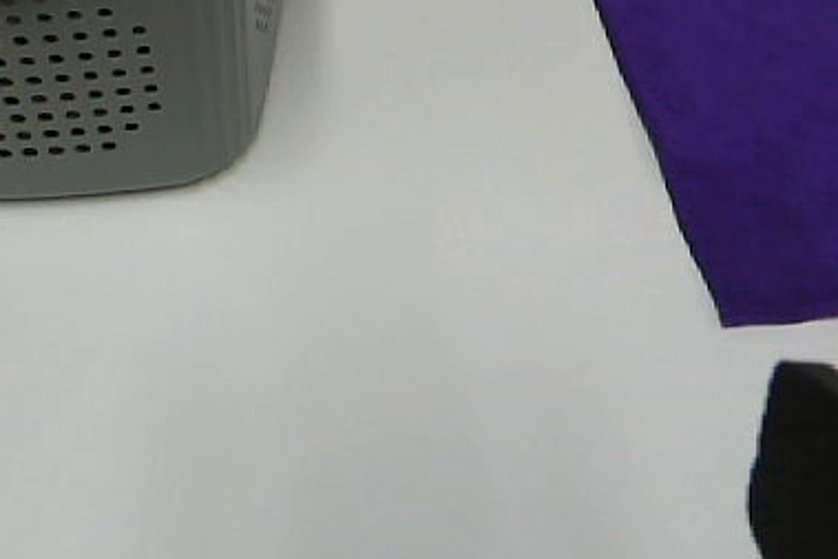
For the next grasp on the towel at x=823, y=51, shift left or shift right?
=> That's right.
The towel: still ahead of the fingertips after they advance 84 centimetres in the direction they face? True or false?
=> false
